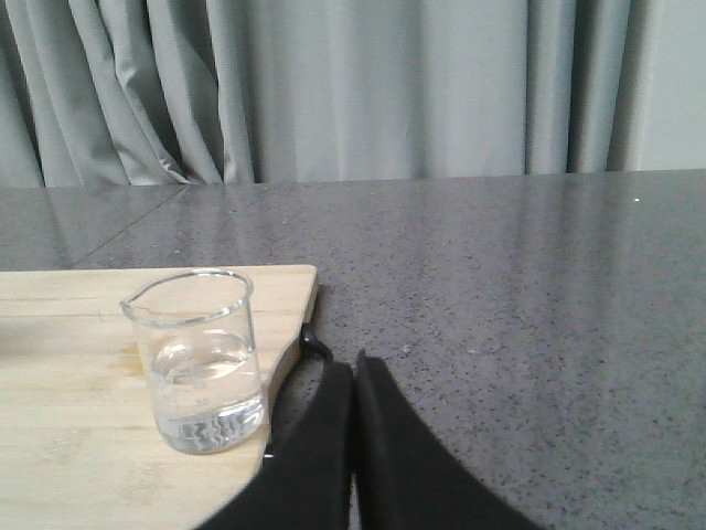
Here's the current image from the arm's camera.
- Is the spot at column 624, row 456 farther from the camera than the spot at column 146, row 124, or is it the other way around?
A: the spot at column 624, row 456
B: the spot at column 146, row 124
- B
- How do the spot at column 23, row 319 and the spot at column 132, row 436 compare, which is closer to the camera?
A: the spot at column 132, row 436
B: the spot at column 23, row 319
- A
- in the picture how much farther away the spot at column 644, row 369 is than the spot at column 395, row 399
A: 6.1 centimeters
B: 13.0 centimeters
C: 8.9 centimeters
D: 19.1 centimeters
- D
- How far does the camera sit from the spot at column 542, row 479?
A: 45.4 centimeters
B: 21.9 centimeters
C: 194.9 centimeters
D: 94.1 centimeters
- B
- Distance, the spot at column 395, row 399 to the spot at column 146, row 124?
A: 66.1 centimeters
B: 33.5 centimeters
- A
